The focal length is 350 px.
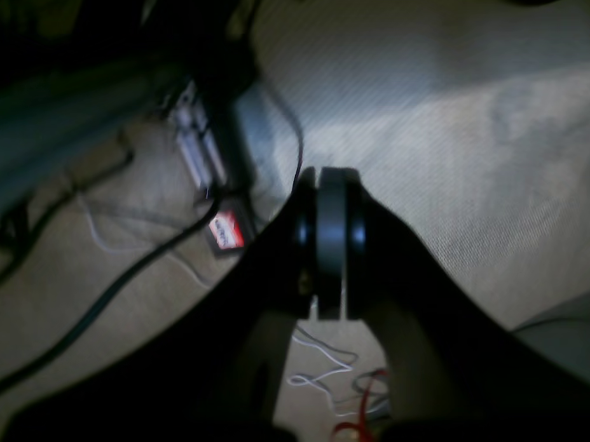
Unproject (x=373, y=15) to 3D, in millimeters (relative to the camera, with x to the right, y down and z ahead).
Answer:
(127, -331, 550)

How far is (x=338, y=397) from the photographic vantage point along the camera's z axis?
1.066 metres

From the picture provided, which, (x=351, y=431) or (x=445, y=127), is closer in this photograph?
(x=445, y=127)

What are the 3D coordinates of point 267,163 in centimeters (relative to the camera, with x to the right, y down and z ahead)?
(-5.0, -10.9, 67.4)

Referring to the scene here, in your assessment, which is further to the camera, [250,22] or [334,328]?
[334,328]

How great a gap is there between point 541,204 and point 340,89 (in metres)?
0.534

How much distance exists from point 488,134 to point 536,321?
0.634 m

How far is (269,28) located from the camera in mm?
560

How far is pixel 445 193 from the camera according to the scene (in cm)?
71.4

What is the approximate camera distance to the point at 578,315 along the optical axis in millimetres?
932

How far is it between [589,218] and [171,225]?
94.9 centimetres

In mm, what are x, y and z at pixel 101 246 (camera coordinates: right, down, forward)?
(-384, 51, 749)

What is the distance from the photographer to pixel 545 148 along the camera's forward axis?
0.664 m

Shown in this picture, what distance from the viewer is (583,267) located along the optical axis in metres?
0.836

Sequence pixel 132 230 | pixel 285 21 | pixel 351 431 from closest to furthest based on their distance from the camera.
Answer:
pixel 285 21 → pixel 132 230 → pixel 351 431

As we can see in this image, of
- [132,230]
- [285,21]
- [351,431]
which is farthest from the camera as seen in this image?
[351,431]

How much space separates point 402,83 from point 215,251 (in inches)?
17.99

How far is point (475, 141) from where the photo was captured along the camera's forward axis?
0.655m

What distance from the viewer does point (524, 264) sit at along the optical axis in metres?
0.823

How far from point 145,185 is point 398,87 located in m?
0.496

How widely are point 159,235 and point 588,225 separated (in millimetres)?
985

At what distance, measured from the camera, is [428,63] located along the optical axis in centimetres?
58.4
